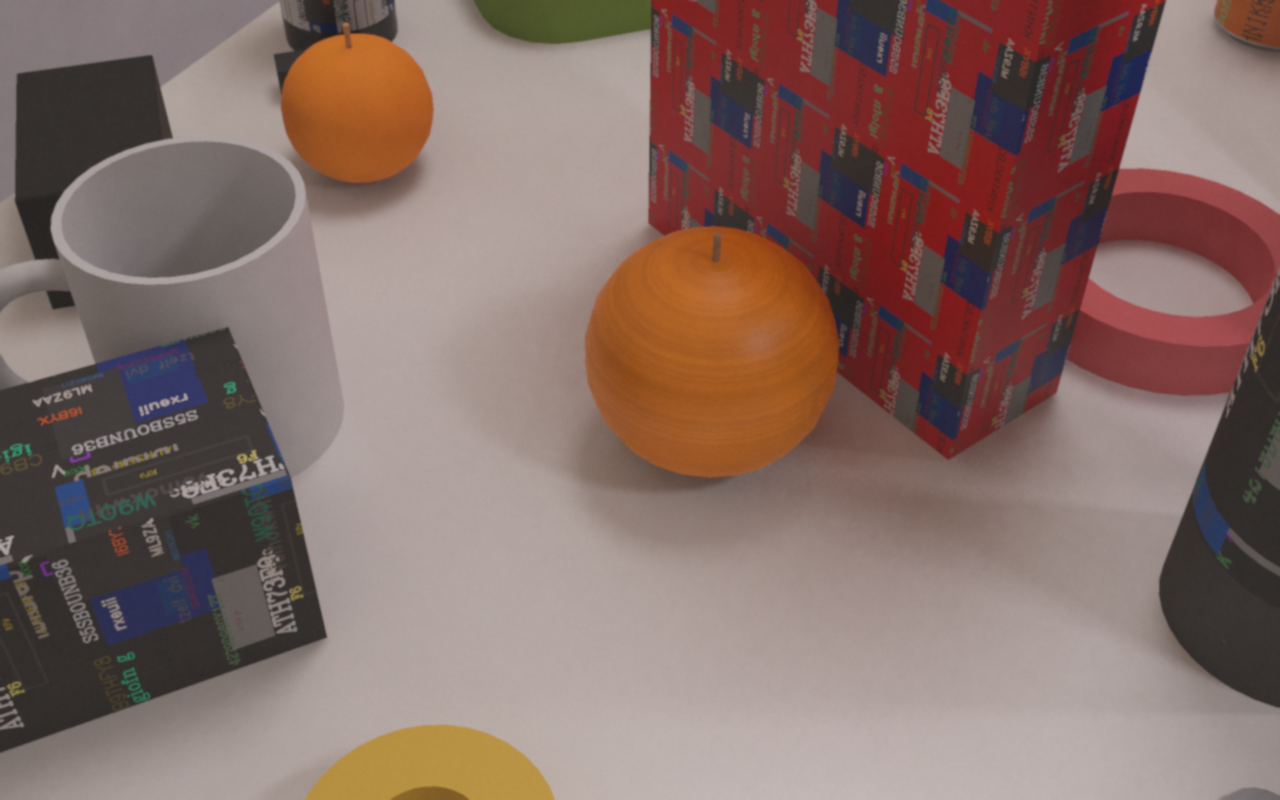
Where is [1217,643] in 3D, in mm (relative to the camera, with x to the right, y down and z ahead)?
(172, 72, 439)

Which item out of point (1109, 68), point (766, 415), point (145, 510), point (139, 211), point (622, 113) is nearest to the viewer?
point (145, 510)

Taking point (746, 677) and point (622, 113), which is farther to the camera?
point (622, 113)

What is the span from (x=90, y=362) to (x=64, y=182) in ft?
0.22

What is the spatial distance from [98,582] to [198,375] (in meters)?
0.07

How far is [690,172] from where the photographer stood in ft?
1.85

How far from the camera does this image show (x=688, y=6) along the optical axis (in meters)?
0.52

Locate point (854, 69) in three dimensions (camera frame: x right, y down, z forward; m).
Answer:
(0.067, -0.104, 0.463)

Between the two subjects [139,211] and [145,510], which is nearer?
[145,510]

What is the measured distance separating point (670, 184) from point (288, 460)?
186 millimetres

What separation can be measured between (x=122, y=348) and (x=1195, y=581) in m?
0.33

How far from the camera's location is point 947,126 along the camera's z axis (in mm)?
440

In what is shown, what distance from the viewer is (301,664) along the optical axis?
0.45 meters

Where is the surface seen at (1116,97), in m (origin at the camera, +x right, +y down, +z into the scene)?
(0.142, -0.090, 0.440)

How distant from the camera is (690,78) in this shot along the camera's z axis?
53.7 cm

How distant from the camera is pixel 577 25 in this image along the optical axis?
70.5 centimetres

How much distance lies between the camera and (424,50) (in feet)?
2.31

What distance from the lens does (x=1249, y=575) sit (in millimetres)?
416

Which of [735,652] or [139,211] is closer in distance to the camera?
[735,652]

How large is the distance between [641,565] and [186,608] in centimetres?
14.1

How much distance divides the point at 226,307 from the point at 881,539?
220 millimetres

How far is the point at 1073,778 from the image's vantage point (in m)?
0.42

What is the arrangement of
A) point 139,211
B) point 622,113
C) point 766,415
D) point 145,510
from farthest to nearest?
point 622,113 → point 139,211 → point 766,415 → point 145,510
